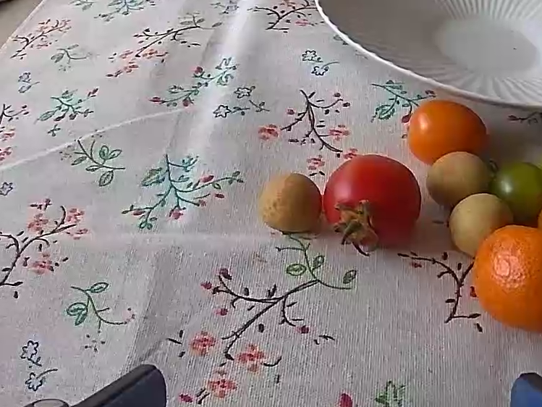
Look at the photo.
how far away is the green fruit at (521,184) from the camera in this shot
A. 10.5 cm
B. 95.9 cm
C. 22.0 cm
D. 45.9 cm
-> C. 22.0 cm
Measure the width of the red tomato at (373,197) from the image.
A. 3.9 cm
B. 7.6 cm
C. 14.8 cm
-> A. 3.9 cm
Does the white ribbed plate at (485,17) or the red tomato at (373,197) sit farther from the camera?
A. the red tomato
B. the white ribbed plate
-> B. the white ribbed plate
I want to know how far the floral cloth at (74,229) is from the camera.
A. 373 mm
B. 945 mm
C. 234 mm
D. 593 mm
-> C. 234 mm
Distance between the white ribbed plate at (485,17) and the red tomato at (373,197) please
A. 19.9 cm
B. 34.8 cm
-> A. 19.9 cm
